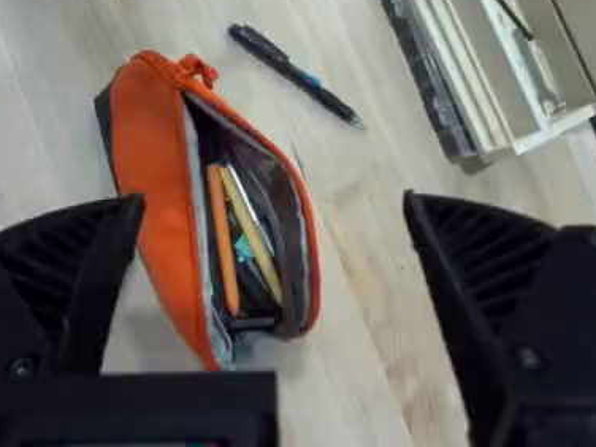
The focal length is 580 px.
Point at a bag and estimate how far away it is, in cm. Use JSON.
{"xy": [227, 225], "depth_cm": 42.1}
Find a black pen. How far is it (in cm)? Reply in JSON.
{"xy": [246, 35], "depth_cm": 47.5}
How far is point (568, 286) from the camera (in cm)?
12.4
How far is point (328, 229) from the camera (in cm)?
47.9
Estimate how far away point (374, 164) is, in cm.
50.3
